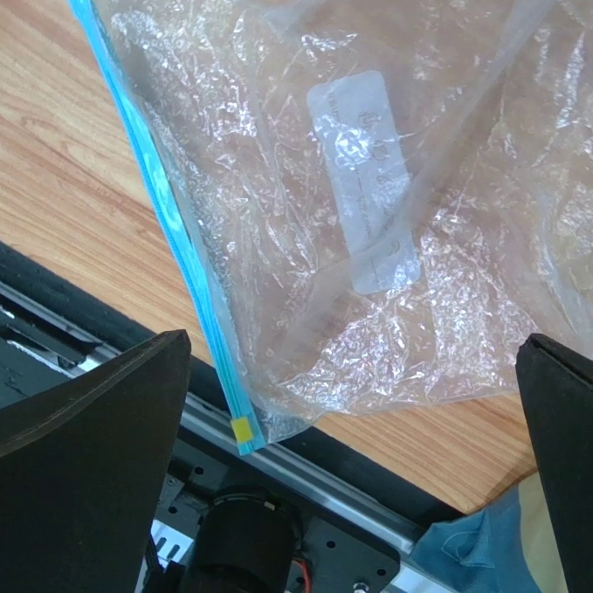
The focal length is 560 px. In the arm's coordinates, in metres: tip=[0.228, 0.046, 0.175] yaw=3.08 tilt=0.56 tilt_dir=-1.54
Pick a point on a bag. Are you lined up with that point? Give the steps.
Bag: at (388, 127)
Spot straight below the gripper: (370, 211)
Gap right in the picture ≈ 0.009 m
Gap up in the picture ≈ 0.045 m
Picture right, in the arm's axes = (cos(yaw), sin(yaw)) = (cos(3.08), sin(3.08)) = (-0.998, 0.062)
Picture up, in the arm's axes = (-sin(yaw), cos(yaw)) = (-0.062, -0.998)
Move = gap right × picture right + gap up × picture up = 0.009 × (-0.998, 0.062) + 0.045 × (-0.062, -0.998) = (-0.012, -0.044) m
Target = tip + move = (0.228, 0.046) + (-0.012, -0.044) = (0.216, 0.002) m
Distance to move = √((-0.012)² + (-0.044)²) = 0.046 m
Lined up (within 0.02 m)? 0.046 ≥ 0.02, so no
